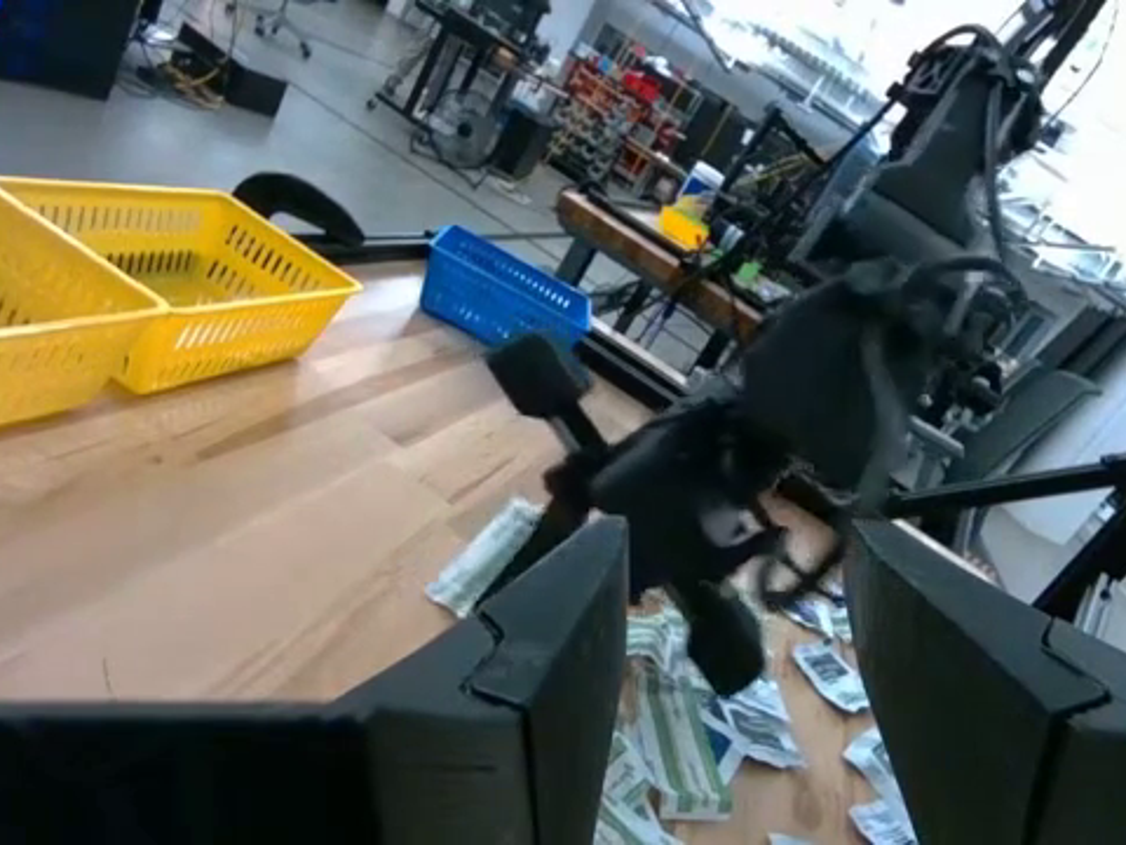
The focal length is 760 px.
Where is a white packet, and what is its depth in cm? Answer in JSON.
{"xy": [833, 679], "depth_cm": 49.3}
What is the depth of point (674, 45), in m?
4.00
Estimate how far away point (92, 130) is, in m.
2.52
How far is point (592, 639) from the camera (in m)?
0.08
